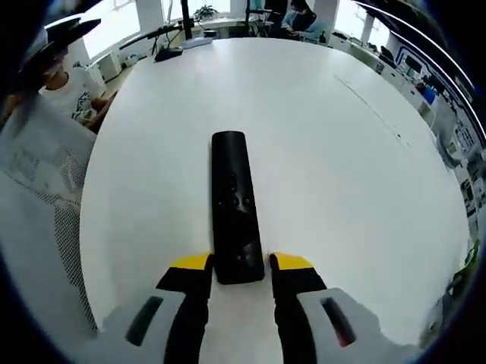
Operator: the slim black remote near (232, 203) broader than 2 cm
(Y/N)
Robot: Y.
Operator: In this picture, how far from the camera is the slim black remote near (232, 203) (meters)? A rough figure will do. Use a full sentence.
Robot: The slim black remote near (232, 203) appears at a camera distance of 0.13 m.
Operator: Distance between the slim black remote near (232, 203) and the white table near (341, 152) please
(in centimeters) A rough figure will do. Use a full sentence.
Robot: The real-world distance between the slim black remote near (232, 203) and the white table near (341, 152) is approximately 16 cm.
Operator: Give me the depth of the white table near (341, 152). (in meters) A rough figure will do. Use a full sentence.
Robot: The white table near (341, 152) appears at a camera distance of 0.18 m.
